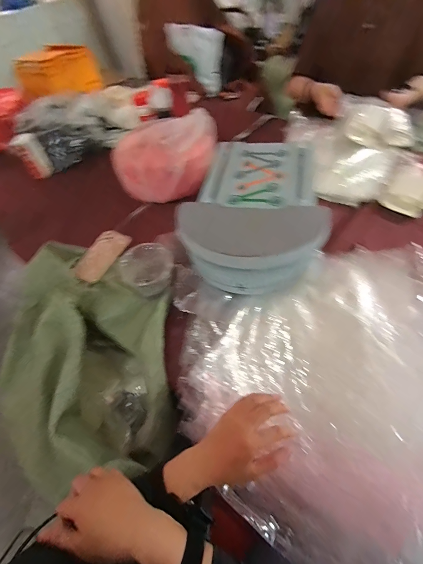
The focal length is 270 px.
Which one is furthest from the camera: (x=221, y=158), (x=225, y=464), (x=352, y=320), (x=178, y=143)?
(x=221, y=158)

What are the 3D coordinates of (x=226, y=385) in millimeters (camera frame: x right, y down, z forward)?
(25, 171, 449)

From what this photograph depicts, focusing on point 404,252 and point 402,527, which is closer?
point 402,527

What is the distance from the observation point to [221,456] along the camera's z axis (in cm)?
35.0

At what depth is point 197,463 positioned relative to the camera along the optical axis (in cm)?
35.8

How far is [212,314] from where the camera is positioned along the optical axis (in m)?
0.58

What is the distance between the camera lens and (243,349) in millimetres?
494

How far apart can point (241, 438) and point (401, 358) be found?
0.29 meters

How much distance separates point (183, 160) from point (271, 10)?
1862 millimetres

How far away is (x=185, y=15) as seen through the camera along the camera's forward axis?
1650mm

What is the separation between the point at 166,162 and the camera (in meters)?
0.70

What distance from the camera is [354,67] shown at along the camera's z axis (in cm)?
95.2

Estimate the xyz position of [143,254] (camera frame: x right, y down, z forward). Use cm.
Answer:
(-15.2, -6.2, 60.9)

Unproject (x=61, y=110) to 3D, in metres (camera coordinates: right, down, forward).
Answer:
(-0.517, -0.590, 0.935)

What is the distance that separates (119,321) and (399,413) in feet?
1.78

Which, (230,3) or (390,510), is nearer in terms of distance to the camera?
(390,510)

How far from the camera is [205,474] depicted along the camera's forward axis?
348mm

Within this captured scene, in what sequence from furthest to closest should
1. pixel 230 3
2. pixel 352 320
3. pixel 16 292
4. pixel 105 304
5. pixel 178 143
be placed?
pixel 230 3 → pixel 16 292 → pixel 178 143 → pixel 105 304 → pixel 352 320

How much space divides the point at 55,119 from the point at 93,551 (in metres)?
1.12

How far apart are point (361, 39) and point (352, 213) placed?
668 millimetres

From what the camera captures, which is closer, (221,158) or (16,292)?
(221,158)

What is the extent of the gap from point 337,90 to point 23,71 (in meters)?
1.14

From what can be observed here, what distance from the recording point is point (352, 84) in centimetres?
98.2
